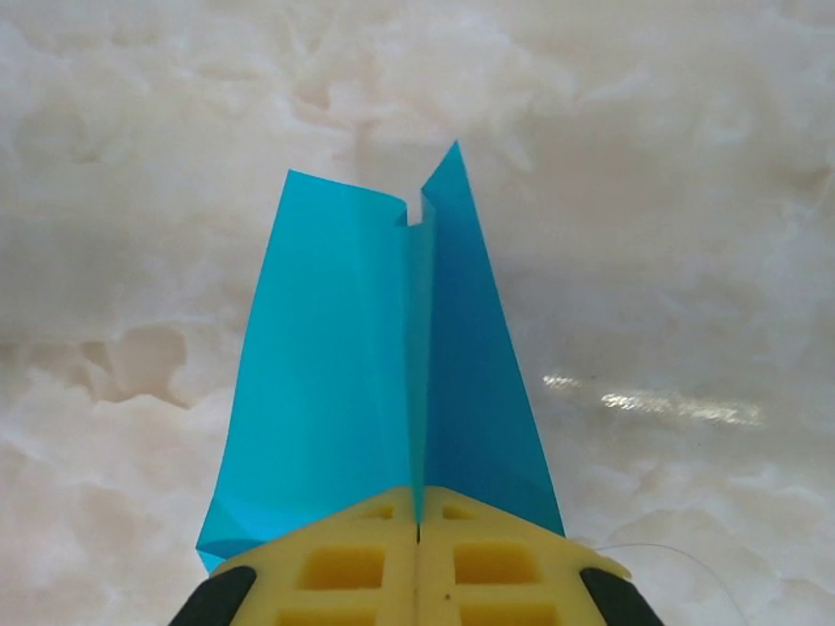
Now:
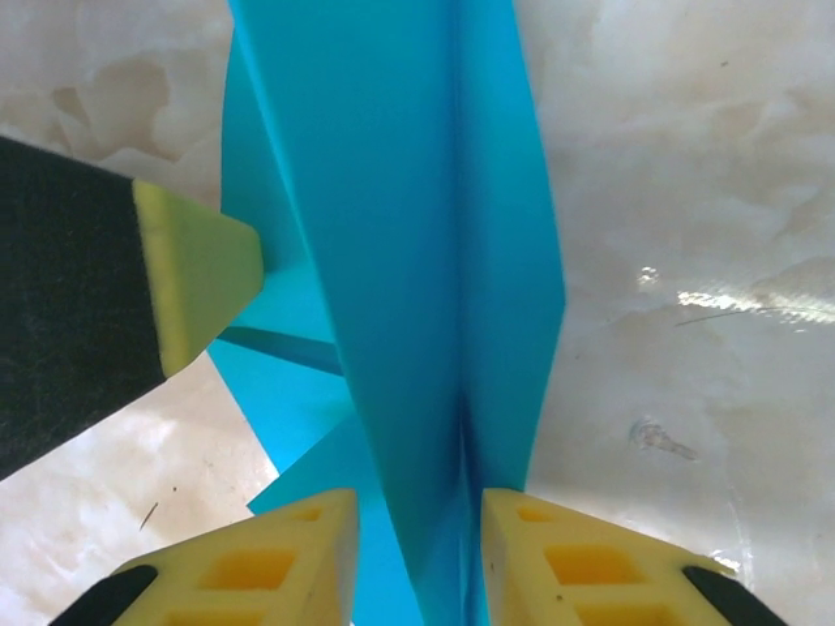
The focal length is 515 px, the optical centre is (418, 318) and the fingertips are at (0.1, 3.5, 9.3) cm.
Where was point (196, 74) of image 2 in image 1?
[211, 344]
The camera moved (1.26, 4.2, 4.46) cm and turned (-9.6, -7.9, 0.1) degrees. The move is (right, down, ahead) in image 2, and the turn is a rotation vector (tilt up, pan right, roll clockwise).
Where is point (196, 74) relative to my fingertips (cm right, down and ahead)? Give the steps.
Match in image 1: (211, 344)
Lens distortion: small
With the camera's turn undone = (211, 344) rotated by (9.6, 7.9, -0.1) degrees = (289, 258)
Parallax in y = 258 - 74 = 184 px
Pixels from centre = 258 - 318 = -60 px
Depth = (focal length × move down - pixels from centre × move ahead) / parallax = (515 × 4.2 - (-60) × 4.46) / 184 = (2163 - (-267.6)) / 184 = 2430.6 / 184 = 13.2 cm
Right of the camera = (x - centre x) × depth / focal length = (196 - 418) × 13.2 / 515 = -5.7 cm
Down from the camera = (y - centre y) × depth / focal length = (74 - 318) × 13.2 / 515 = -6.3 cm
From the fingertips = (right, down, depth) - fingertips = (-5.7, -6.3, 13.2) - (0.1, 3.5, 9.3) = (-5.8, -9.8, 3.9) cm
If I closed now, would that point be between the fingertips? no
